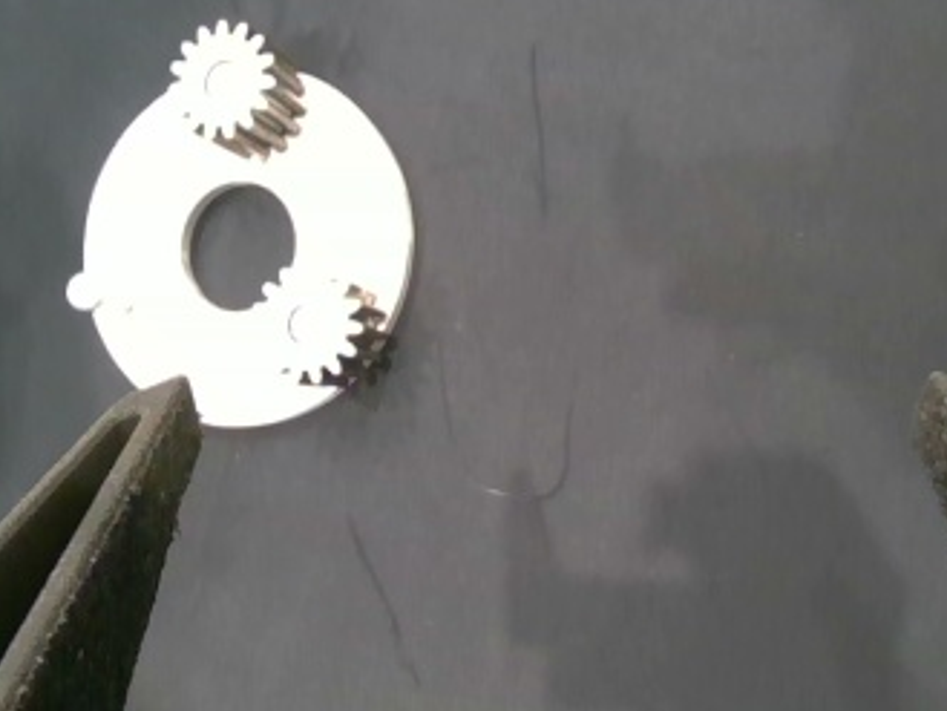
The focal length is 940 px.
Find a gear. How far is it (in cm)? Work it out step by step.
Location: (237, 87)
Edge pixels: (196, 133), (273, 55)
Apparent size = sqrt((273 - 196)^2 + (133 - 55)^2) = 110 px
Actual size: about 3.9 cm
Depth = focal length * actual size / apparent size = 940 * 3.9 / 110 = 33.3 cm
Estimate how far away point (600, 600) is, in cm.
32.9
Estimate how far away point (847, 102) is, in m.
0.305
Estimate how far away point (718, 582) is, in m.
0.319
